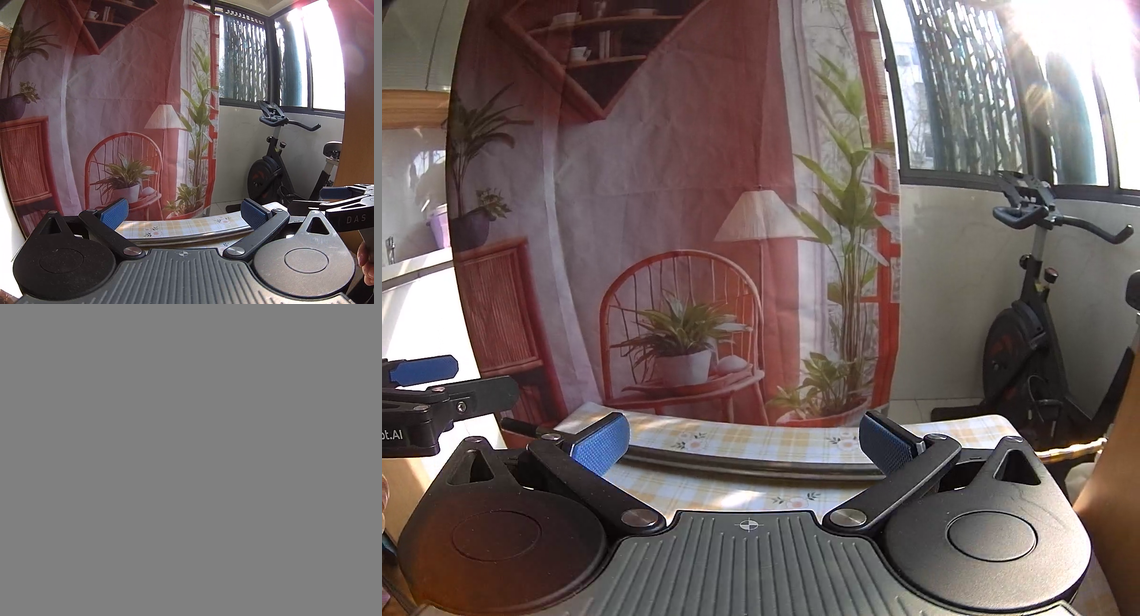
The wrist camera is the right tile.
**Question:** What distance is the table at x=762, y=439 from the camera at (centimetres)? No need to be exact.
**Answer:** Estimated at 61cm.

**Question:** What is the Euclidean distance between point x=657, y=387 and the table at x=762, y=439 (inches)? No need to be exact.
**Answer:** Best guess: 14in.

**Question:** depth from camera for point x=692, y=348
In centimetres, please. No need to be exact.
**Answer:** 86cm from the camera.

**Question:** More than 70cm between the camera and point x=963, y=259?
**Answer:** yes

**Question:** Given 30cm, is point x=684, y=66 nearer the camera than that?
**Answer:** no

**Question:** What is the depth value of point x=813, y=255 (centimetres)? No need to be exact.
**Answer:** The depth is 92cm.

